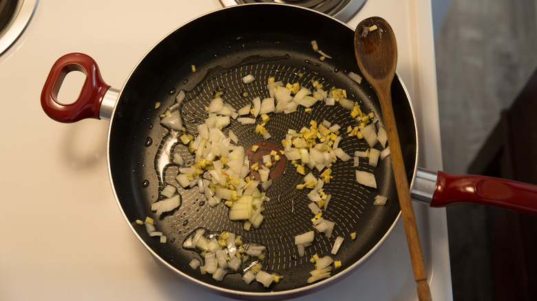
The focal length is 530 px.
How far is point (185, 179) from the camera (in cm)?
56.3
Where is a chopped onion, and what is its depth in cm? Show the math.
Position in the image: (166, 205)
Edge pixels: (151, 210), (180, 199)
Apparent size = sqrt((180 - 151)**2 + (210 - 199)**2) = 31 px
Physical size ~ 3.3 cm
Distance = focal length * physical size / apparent size = 530 * 3.3 / 31 = 56.4 cm
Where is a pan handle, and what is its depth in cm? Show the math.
Position in the image: (87, 96)
Edge pixels: (47, 77), (113, 106)
Apparent size = sqrt((113 - 47)**2 + (106 - 77)**2) = 72 px
Physical size ~ 7.1 cm
Distance = focal length * physical size / apparent size = 530 * 7.1 / 72 = 52.3 cm
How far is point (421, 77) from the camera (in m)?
0.56
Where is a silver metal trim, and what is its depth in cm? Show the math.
Position in the image: (424, 185)
Edge pixels: (420, 201), (427, 170)
Apparent size = sqrt((427 - 420)**2 + (201 - 170)**2) = 32 px
Physical size ~ 3.0 cm
Distance = focal length * physical size / apparent size = 530 * 3.0 / 32 = 49.7 cm
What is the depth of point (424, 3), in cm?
57.4
